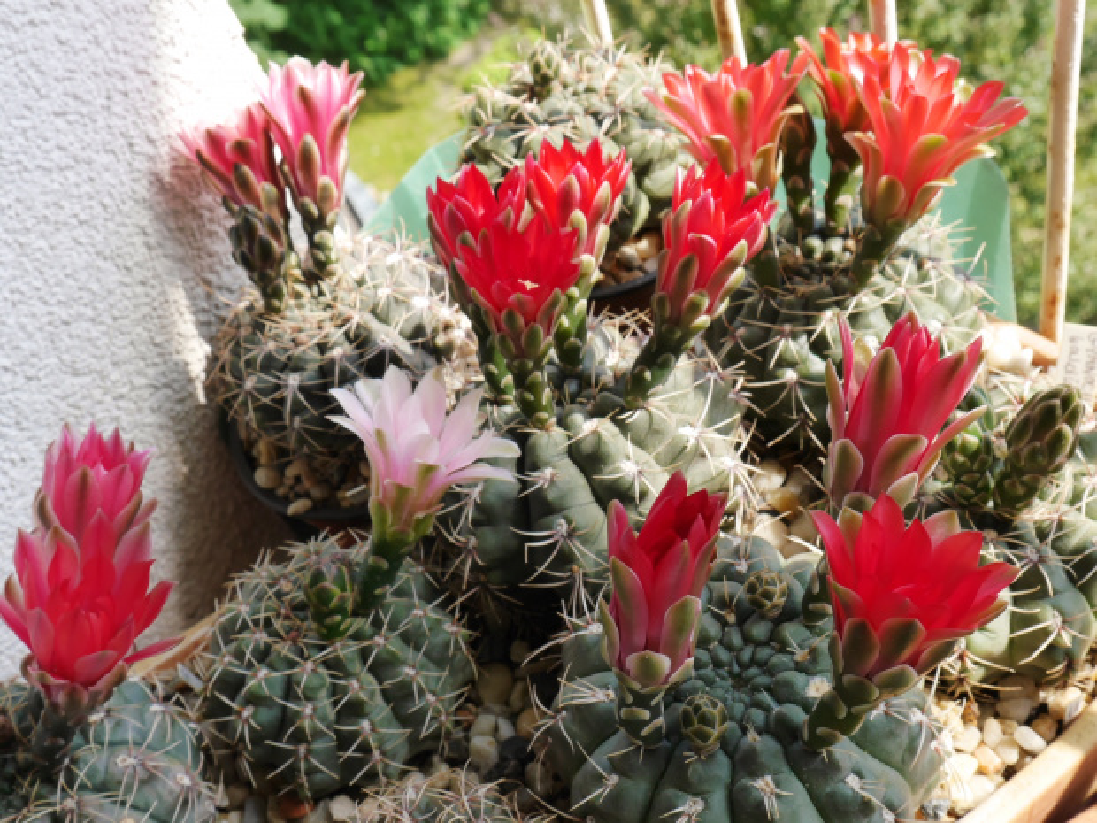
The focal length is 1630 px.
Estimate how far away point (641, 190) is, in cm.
48.8
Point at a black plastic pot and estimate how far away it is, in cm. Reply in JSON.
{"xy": [283, 505], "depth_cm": 48.7}
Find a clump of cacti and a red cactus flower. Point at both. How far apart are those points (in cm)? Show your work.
Clump of cacti: at (308, 289), depth ≈ 47.6 cm
Red cactus flower: at (660, 581), depth ≈ 33.5 cm
Offset across the image ≈ 11.7 cm
Depth offset = 47.6 - 33.5 = 14.1 cm
Straight-line distance = √(offset across the image² + depth offset²) = √(11.7² + 14.1²) = 18.3 cm
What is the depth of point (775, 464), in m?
0.436
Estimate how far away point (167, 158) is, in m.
0.470
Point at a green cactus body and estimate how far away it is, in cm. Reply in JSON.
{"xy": [595, 468], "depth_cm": 38.6}
